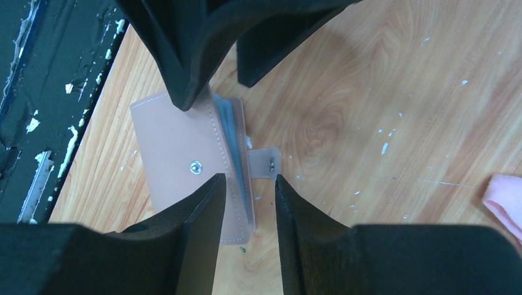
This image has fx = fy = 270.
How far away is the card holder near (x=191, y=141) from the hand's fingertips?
2.0 in
